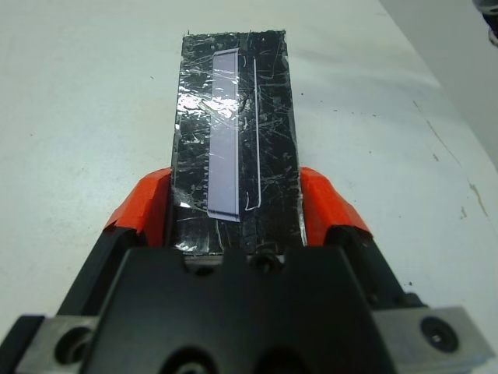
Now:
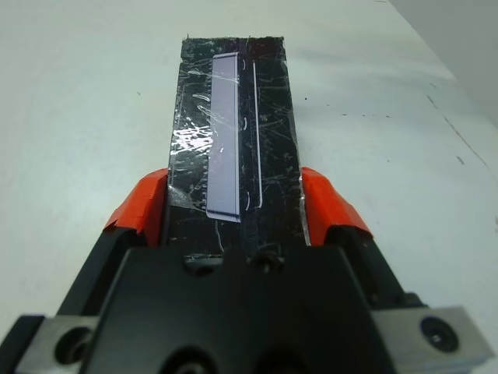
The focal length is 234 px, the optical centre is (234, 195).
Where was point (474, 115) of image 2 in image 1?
[455, 120]
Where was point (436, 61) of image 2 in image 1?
[427, 71]
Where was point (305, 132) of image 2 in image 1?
[299, 122]
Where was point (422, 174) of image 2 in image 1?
[398, 165]
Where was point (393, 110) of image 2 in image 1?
[380, 110]
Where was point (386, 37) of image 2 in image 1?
[382, 45]
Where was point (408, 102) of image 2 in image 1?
[395, 104]
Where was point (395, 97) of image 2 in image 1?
[384, 99]
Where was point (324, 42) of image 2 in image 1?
[324, 45]
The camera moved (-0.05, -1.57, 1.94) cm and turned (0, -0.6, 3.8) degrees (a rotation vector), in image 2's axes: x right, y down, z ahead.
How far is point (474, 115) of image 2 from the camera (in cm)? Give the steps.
Same point in image 1: (455, 120)
Lens distortion: too large to triangulate
Estimated depth ≈ 19.3 cm
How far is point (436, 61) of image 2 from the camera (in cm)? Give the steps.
Same point in image 1: (427, 71)
Lens distortion: too large to triangulate
Estimated depth ≈ 24.5 cm
